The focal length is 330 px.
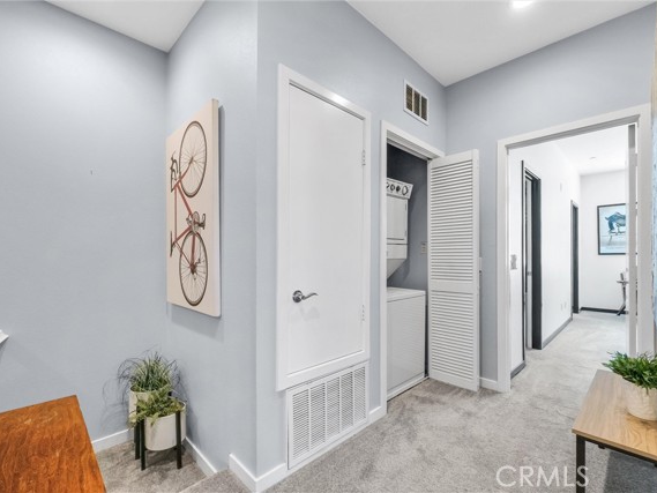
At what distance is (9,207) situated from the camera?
196 centimetres

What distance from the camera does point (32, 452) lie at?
1.02m

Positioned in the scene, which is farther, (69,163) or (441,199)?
(441,199)

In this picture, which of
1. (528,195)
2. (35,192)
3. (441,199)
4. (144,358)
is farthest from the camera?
(528,195)

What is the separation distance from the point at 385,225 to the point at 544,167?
322 centimetres

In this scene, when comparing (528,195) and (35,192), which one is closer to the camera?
(35,192)

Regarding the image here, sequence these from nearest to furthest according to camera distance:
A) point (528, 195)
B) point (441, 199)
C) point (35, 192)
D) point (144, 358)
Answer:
point (35, 192) < point (144, 358) < point (441, 199) < point (528, 195)

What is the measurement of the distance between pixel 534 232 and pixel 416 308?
88.3 inches

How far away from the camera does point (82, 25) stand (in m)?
2.23

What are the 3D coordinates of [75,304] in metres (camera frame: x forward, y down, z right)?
(2.19, 0.38, -1.67)

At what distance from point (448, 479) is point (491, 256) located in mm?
1856

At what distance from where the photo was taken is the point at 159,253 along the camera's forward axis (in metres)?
2.58

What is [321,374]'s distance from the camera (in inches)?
77.4

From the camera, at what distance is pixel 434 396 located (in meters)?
2.80

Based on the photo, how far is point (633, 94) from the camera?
2271 millimetres

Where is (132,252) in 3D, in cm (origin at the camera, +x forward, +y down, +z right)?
(244, 4, -144)

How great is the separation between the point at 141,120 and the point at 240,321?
1.79 meters

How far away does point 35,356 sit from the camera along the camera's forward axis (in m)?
2.04

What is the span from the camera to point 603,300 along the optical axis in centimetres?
661

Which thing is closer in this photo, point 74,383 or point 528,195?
point 74,383

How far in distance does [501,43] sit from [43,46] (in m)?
3.23

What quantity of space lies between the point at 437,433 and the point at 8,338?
2.71 meters

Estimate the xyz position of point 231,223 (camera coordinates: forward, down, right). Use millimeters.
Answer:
(1876, -131, -548)
